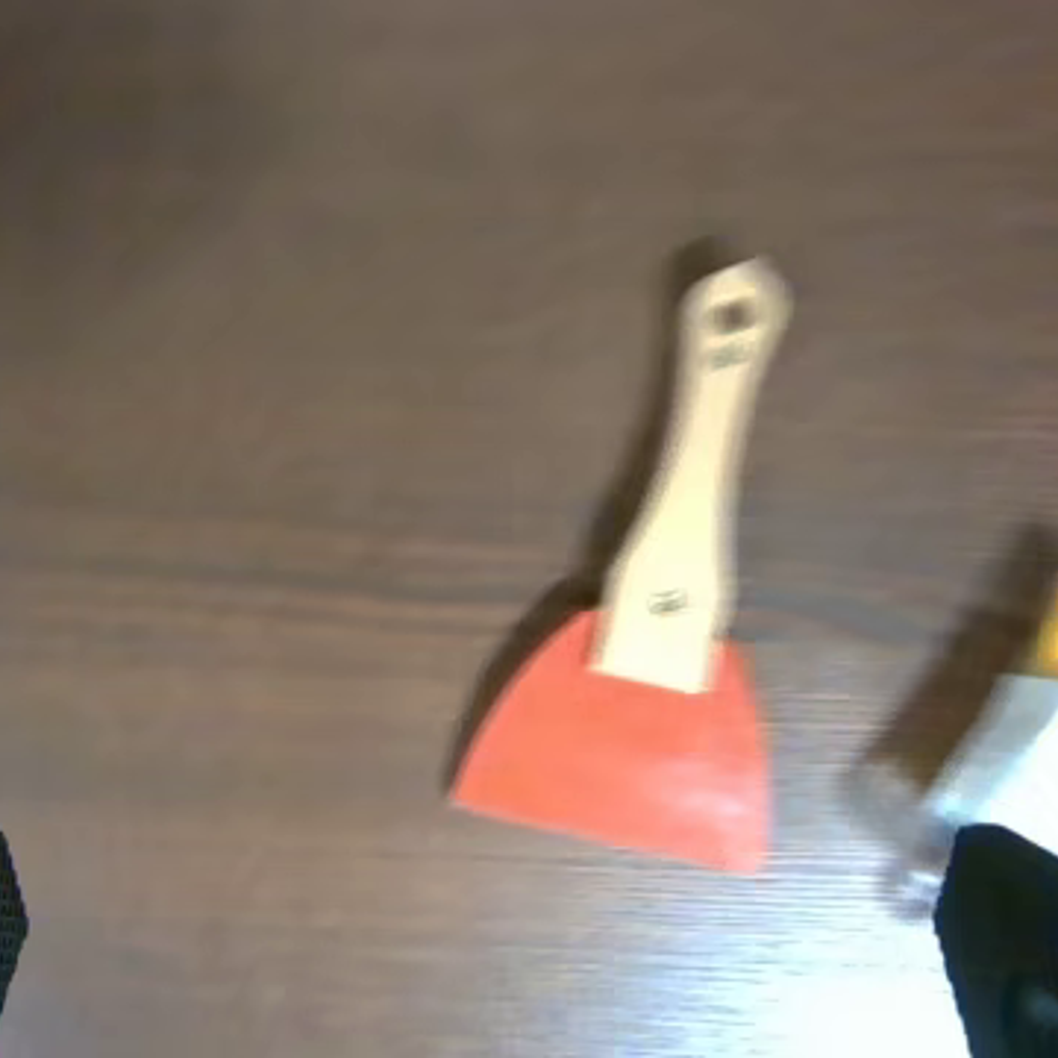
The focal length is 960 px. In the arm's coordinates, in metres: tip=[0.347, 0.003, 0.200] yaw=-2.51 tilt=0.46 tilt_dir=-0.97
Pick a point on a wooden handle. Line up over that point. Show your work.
Wooden handle: pixel (671, 574)
Where the gripper would land: (458, 659)
Offset right in the picture ≈ 0.064 m
Offset up in the picture ≈ 0.028 m
Picture right, in the arm's axes = (cos(yaw), sin(yaw)) = (cos(-2.51), sin(-2.51)) = (-0.807, -0.590)
Picture up, in the arm's axes = (-sin(yaw), cos(yaw)) = (0.590, -0.807)
Move = offset right × picture right + offset up × picture up = 0.064 × (-0.807, -0.590) + 0.028 × (0.590, -0.807) = (-0.035, -0.060) m
New position = tip + move = (0.347, 0.003) + (-0.035, -0.060) = (0.312, -0.057) m
Distance to move = √((-0.035)² + (-0.060)²) = 0.069 m
Lined up to begin with (within 0.02 m)? 0.069 ≥ 0.02, so no
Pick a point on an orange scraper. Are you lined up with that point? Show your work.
Orange scraper: pixel (612, 753)
Where the gripper would land: (458, 659)
Offset right in the picture ≈ 0.048 m
Offset up in the picture ≈ -0.028 m
Picture right, in the arm's axes = (cos(yaw), sin(yaw)) = (cos(-2.51), sin(-2.51)) = (-0.807, -0.590)
Picture up, in the arm's axes = (-sin(yaw), cos(yaw)) = (0.590, -0.807)
Move = offset right × picture right + offset up × picture up = 0.048 × (-0.807, -0.590) + (-0.028) × (0.590, -0.807) = (-0.055, -0.006) m
New position = tip + move = (0.347, 0.003) + (-0.055, -0.006) = (0.292, -0.003) m
Distance to move = √((-0.055)² + (-0.006)²) = 0.055 m
Lined up (within 0.02 m)? 0.055 ≥ 0.02, so no
